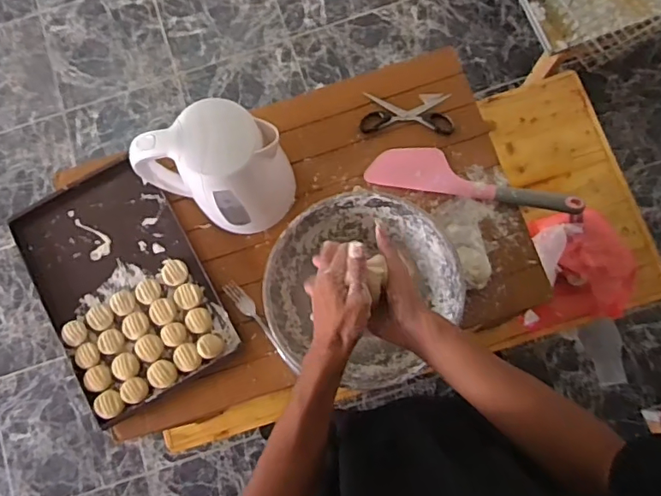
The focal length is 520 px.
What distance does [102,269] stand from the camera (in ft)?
2.69

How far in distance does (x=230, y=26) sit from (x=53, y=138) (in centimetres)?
69.0

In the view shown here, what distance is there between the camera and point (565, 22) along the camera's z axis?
128.6cm

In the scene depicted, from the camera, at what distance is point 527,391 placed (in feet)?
1.74

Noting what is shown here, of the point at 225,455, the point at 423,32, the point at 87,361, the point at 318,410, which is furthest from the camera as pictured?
the point at 423,32

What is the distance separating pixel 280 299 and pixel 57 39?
5.117 feet

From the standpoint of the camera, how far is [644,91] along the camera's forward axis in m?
1.62

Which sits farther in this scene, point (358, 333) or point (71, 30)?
point (71, 30)

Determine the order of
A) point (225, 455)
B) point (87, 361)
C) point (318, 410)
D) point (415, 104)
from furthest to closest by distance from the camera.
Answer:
point (225, 455) → point (415, 104) → point (87, 361) → point (318, 410)

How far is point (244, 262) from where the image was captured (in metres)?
0.82

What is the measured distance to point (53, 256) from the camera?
2.695ft

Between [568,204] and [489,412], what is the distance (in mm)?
378

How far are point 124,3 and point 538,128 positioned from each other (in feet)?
4.74

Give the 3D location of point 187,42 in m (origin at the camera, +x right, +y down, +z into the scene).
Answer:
(-0.480, -0.693, 1.753)

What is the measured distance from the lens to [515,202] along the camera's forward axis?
0.80 m

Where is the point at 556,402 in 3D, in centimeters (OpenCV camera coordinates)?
(22.3, 15.3, 51.4)

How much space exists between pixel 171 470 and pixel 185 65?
1272 mm

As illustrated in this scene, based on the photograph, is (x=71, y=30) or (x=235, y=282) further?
(x=71, y=30)

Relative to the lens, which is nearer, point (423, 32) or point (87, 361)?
point (87, 361)

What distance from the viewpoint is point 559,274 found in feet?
3.88

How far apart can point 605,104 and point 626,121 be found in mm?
87

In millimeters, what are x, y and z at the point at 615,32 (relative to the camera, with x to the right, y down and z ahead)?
(701, -531, 1283)

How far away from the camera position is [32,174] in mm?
1710
